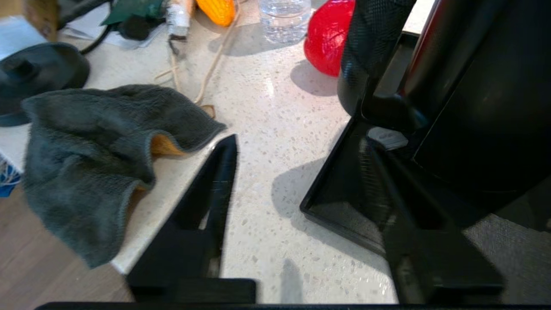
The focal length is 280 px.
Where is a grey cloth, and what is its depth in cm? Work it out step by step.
Location: (94, 142)
Opposite edges: (37, 215), (150, 84)
Size in the image = √((150 - 37)² + (215 - 84)²) = 173 px
Real size ≈ 16.1 cm
Distance from the camera = focal length · real size / size in the image = 280 · 16.1 / 173 = 26.1 cm
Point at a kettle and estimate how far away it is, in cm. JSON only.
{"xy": [474, 94], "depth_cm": 16.4}
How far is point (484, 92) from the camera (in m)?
0.159
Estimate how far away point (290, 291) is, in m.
0.197
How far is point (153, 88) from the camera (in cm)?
28.9
